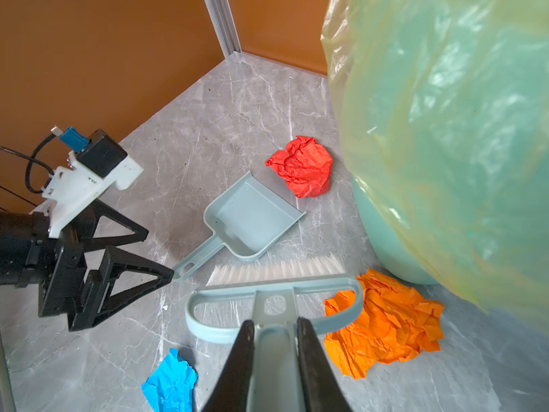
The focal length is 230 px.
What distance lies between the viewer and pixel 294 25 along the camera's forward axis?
0.511m

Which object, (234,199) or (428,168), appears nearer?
(428,168)

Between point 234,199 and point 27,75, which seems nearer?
point 234,199

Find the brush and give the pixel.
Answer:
(275,285)

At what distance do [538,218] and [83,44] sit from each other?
675 mm

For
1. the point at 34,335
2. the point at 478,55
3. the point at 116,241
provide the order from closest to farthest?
the point at 478,55 → the point at 116,241 → the point at 34,335

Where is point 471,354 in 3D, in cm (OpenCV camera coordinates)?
(19.8, 13.9, 23.5)

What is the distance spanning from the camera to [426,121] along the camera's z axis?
7.7cm

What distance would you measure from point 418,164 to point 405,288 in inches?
8.63

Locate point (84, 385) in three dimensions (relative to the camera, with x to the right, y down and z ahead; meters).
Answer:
(-0.237, 0.210, 0.298)

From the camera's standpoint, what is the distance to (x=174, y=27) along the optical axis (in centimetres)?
56.1

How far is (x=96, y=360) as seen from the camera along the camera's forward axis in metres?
0.310

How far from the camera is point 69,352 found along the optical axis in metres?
0.323

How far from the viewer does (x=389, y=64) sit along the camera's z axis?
93 millimetres

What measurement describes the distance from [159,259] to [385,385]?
1.090ft

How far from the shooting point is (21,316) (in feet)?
1.203

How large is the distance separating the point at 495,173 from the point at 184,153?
49.4 cm

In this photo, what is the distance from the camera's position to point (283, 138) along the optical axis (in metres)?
0.443
